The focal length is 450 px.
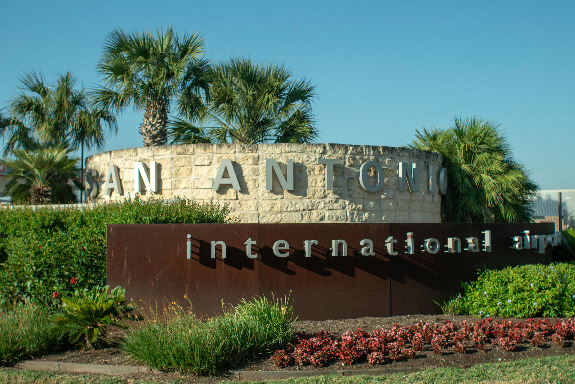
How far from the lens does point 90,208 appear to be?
31.3 feet

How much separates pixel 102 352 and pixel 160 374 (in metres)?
1.29

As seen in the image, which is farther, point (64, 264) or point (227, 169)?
point (227, 169)

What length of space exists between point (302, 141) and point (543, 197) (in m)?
27.7

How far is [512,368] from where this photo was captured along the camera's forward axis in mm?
5359

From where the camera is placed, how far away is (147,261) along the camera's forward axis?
25.0 ft

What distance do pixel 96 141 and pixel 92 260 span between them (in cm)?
1075

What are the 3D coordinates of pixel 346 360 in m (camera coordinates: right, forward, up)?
(0.73, 5.52, -2.07)

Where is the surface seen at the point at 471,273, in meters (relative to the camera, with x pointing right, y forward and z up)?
(3.57, 8.68, -1.58)

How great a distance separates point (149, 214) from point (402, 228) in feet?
15.3

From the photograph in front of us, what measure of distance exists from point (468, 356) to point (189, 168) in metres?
6.79

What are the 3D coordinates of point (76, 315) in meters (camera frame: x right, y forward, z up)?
(-2.88, 6.11, -1.69)

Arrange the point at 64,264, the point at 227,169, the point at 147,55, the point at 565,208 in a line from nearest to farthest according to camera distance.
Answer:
the point at 64,264 → the point at 227,169 → the point at 147,55 → the point at 565,208

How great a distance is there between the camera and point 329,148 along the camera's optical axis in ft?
32.3

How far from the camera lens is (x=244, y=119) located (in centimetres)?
1519

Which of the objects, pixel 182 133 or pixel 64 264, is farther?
pixel 182 133

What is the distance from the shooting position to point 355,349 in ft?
18.7

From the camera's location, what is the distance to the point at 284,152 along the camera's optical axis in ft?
32.1

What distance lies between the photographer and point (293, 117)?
15086 millimetres

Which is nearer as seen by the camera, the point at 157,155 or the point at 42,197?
the point at 157,155

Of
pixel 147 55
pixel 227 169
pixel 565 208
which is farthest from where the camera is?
pixel 565 208

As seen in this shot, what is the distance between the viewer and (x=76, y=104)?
57.6ft

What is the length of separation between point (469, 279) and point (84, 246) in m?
7.23
